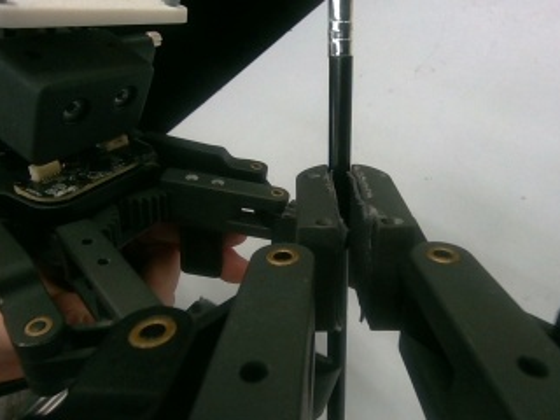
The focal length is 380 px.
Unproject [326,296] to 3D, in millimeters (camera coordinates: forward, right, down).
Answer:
(83, 10, 19)

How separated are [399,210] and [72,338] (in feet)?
0.276

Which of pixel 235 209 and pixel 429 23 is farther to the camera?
pixel 429 23

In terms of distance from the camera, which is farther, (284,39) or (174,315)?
(284,39)

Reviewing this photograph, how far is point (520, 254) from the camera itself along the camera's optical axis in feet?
0.632

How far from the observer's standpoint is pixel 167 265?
0.605 feet

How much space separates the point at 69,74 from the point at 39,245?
5.4cm

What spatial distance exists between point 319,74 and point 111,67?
0.298 meters

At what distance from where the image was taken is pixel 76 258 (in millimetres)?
105

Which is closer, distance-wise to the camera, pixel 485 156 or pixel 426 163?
pixel 485 156

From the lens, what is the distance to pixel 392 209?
0.276 feet

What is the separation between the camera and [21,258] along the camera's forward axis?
0.105 meters

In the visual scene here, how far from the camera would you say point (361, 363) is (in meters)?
0.200

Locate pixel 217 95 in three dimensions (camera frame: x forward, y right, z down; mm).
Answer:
(474, -75, -141)

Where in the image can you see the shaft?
(340, 116)

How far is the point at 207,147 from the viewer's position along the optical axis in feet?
0.553

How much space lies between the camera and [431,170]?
0.837 ft

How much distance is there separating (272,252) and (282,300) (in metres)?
0.015
